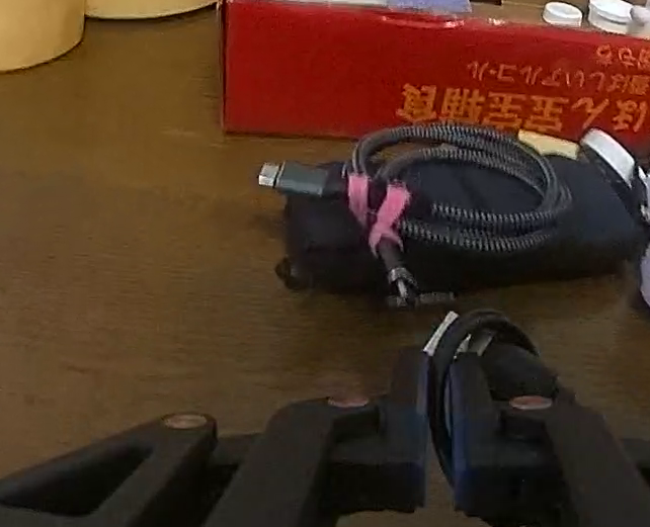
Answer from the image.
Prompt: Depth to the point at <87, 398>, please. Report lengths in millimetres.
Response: I'd say 236 mm.

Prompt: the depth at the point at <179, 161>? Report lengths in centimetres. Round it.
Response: It's 34 cm away.

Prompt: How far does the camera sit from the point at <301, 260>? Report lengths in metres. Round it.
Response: Around 0.27 m.

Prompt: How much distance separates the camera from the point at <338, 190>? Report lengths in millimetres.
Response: 268 mm from the camera.

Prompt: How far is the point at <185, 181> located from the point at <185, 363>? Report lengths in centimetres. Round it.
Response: About 11 cm.

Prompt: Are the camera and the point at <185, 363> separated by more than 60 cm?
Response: nope

